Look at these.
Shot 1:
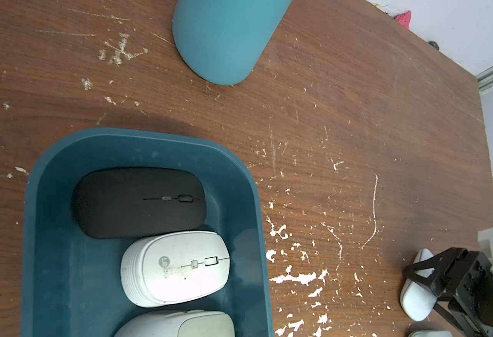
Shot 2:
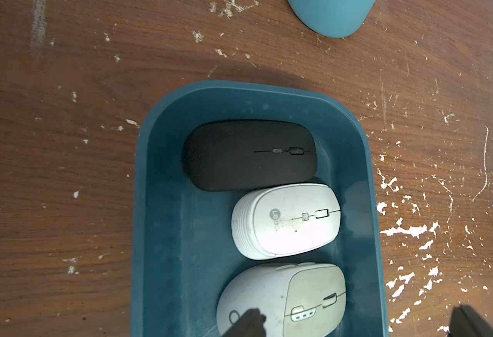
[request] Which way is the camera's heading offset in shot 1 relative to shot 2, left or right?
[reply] right
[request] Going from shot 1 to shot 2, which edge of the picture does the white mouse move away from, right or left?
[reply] left
